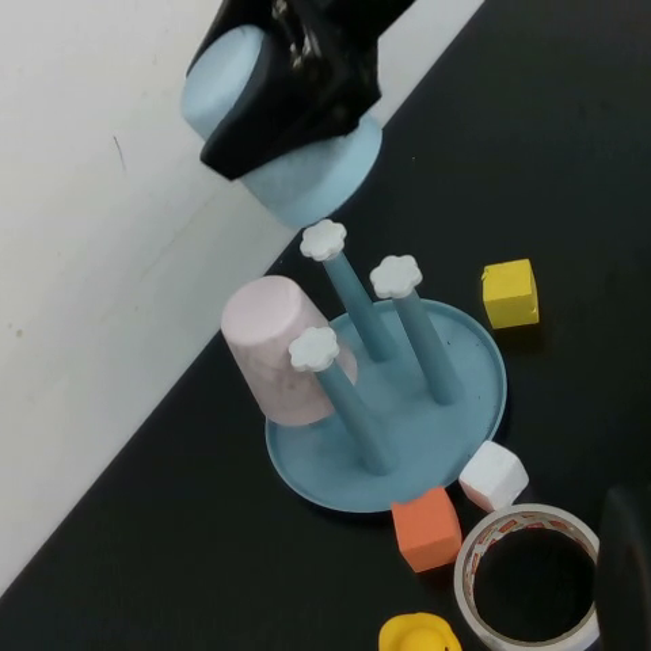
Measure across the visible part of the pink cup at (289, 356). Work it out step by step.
Physical size ~ 10.5 cm
Opposite edges: (252, 283), (320, 418)
Apparent size = sqrt((320 - 252)**2 + (418 - 283)**2) = 151 px
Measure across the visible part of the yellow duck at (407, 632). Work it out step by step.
Physical size ~ 4.6 cm
Opposite edges: (380, 632), (452, 632)
Apparent size = 452 - 380 = 72 px
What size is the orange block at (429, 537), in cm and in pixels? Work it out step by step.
Physical size ~ 4.4 cm
Opposite edges: (417, 499), (439, 566)
Apparent size = sqrt((439 - 417)**2 + (566 - 499)**2) = 71 px
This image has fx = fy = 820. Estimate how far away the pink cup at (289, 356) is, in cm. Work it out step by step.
Depth = focal length * physical size / apparent size = 820 * 10.5 / 151 = 57.0 cm
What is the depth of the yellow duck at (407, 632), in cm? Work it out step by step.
Depth = focal length * physical size / apparent size = 820 * 4.6 / 72 = 52.4 cm
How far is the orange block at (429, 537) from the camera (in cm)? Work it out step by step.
Depth = focal length * physical size / apparent size = 820 * 4.4 / 71 = 50.8 cm
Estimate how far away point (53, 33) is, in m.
0.570
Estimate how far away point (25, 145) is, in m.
0.575
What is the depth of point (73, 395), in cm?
66.0
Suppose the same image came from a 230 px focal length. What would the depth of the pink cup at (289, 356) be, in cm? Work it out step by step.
Depth = focal length * physical size / apparent size = 230 * 10.5 / 151 = 16.0 cm
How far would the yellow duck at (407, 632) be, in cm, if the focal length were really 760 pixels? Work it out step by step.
Depth = focal length * physical size / apparent size = 760 * 4.6 / 72 = 48.6 cm
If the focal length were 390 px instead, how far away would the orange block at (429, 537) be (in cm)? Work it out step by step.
Depth = focal length * physical size / apparent size = 390 * 4.4 / 71 = 24.2 cm
